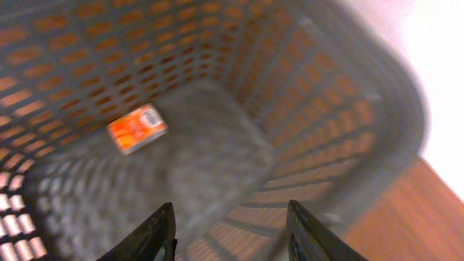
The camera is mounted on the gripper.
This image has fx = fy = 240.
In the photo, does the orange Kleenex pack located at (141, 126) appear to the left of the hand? Yes
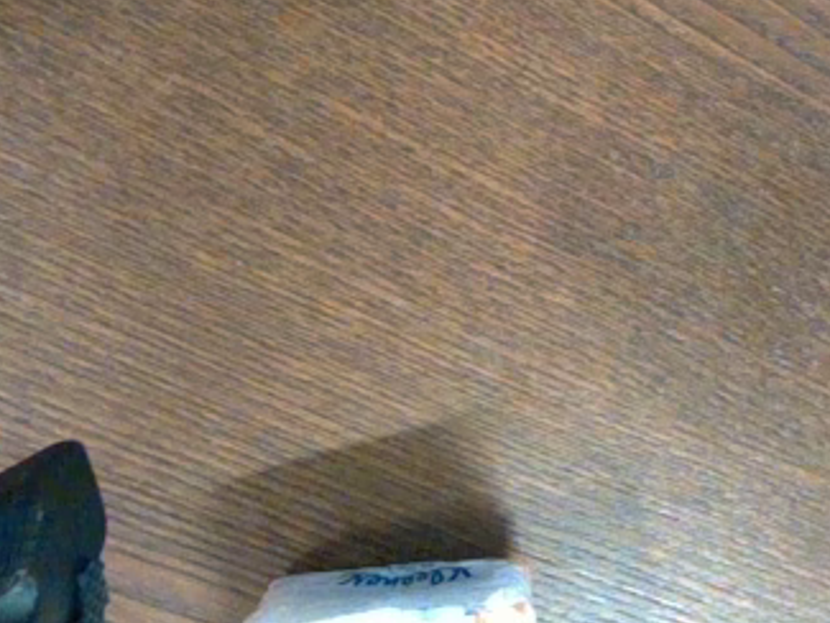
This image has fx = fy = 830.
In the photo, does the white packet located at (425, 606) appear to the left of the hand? Yes
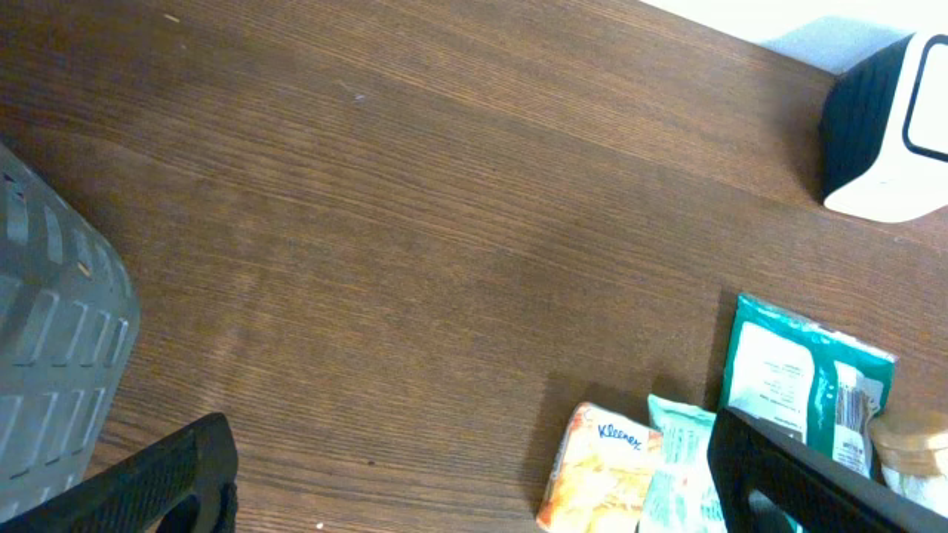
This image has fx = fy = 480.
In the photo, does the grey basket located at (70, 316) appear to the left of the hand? Yes
